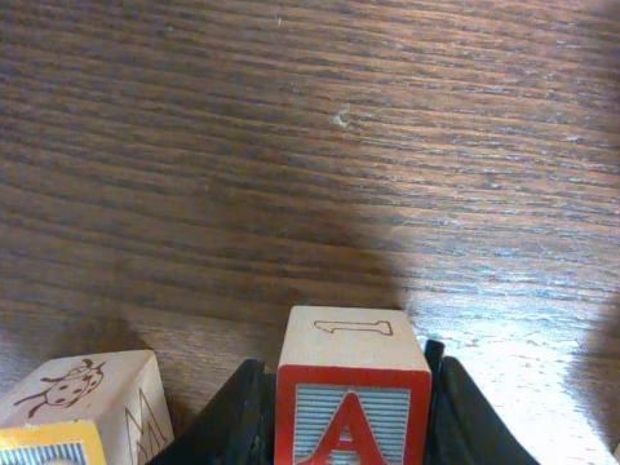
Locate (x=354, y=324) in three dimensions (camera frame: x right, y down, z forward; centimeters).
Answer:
(1.1, 2.2, 9.8)

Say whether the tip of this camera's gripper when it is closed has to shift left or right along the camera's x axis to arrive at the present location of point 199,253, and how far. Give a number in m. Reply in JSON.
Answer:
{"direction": "left", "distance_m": 0.032}

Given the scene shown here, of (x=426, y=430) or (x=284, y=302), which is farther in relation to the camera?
(x=284, y=302)

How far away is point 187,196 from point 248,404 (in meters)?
0.056

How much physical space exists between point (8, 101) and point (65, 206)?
0.028 metres

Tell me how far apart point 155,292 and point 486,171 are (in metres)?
0.090

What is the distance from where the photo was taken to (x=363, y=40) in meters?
0.097

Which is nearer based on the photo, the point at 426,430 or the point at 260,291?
the point at 426,430

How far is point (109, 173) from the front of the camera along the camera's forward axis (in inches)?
4.14

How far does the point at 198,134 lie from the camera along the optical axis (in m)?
0.102

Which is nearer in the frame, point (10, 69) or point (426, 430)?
point (426, 430)

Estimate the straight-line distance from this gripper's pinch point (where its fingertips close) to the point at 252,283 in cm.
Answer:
3.2

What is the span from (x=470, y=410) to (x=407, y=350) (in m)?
0.021

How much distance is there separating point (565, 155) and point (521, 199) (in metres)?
0.015

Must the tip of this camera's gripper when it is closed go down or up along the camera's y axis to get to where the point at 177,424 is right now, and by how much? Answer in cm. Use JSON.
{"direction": "down", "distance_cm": 1.9}

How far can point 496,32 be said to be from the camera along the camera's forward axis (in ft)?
0.314

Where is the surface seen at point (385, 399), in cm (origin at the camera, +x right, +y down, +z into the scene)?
(1.4, 3.2, 7.9)

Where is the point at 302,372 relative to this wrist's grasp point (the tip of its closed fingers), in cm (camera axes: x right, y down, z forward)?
(-0.5, -0.8, -1.6)

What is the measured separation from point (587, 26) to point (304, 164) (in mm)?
74

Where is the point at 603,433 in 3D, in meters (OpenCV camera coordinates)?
(0.084, 0.057, 0.116)

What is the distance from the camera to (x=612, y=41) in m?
0.095

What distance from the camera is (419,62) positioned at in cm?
9.8

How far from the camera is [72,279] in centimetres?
11.1

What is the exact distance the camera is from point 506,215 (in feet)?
0.341

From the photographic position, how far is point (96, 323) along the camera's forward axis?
0.371 ft
